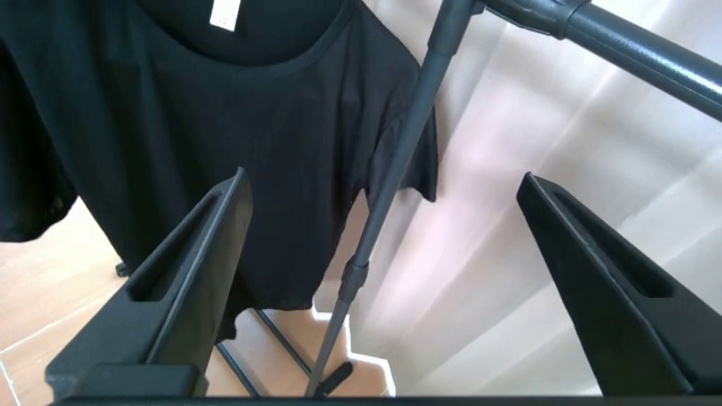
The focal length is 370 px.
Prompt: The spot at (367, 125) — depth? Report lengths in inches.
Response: 19.6

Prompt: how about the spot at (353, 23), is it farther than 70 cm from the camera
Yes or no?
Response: no

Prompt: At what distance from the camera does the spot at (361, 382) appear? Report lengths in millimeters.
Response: 1151

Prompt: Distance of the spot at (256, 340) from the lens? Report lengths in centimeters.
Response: 114.6

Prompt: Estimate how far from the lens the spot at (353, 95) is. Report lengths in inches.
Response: 19.1

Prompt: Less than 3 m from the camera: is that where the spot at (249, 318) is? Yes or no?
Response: yes

